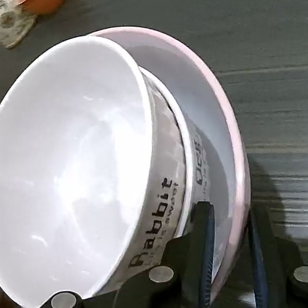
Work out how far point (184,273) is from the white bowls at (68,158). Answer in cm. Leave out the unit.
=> 11.1
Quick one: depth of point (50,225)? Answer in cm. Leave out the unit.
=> 16.8
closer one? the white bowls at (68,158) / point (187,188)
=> point (187,188)
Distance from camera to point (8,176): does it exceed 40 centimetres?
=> Nope
